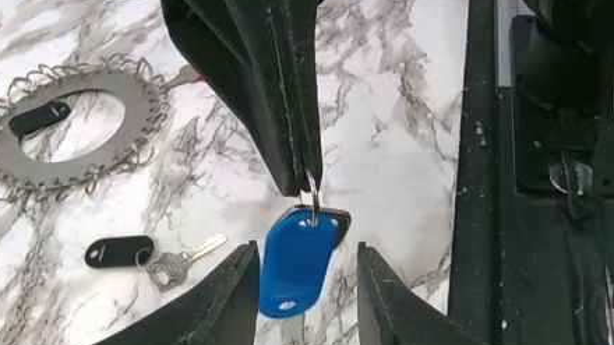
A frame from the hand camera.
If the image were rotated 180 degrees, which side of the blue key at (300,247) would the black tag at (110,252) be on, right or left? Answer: Right
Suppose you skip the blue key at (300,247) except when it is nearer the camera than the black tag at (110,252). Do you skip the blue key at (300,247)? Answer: No
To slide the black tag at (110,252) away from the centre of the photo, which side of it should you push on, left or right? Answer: Right
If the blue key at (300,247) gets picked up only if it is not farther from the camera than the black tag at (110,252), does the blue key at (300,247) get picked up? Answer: Yes
